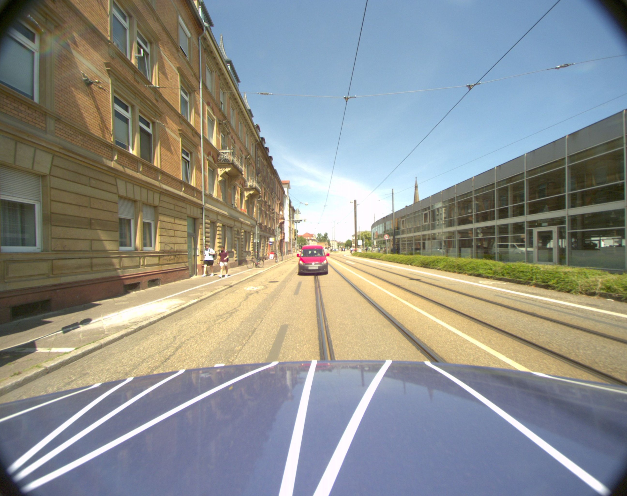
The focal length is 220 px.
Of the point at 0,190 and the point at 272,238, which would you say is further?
the point at 272,238

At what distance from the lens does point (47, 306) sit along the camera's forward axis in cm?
535

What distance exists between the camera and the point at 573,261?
1200 cm

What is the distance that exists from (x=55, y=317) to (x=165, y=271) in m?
4.33

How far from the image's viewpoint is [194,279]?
482 inches

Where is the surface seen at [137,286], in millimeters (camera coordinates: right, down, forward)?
(-6544, 1331, 8105)

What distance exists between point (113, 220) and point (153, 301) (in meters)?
2.94

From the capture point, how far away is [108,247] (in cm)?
706

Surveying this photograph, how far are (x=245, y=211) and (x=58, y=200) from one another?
16093 mm

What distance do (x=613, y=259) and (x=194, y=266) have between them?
20981mm

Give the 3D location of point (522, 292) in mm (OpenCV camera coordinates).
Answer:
(7371, 1503, 7815)

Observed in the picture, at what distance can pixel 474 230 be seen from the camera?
17968 millimetres

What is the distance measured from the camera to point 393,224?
34.7 meters

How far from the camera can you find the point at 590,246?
22.0m

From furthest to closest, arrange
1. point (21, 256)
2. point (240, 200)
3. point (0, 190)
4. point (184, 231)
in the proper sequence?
point (240, 200)
point (184, 231)
point (21, 256)
point (0, 190)

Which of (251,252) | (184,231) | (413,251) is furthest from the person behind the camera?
(413,251)

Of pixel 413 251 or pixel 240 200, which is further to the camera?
pixel 413 251

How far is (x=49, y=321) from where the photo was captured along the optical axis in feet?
17.2

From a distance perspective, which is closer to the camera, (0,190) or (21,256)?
(0,190)

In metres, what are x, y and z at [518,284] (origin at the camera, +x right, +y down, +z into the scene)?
(8.09, 1.35, 8.74)

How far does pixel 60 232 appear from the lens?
18.8 feet

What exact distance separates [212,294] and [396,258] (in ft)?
61.2

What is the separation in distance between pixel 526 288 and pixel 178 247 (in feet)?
49.3
